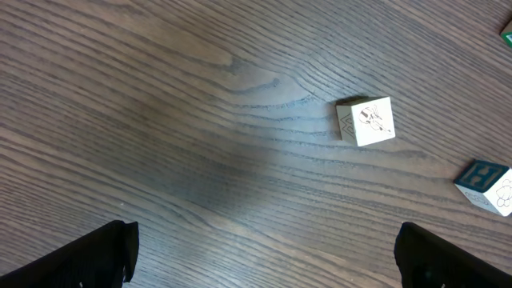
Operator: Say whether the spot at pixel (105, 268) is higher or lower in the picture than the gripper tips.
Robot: lower
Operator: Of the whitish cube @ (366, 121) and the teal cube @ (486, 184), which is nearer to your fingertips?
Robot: whitish cube
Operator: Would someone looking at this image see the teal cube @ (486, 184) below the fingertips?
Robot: no
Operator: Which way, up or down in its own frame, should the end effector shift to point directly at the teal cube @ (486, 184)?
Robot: down
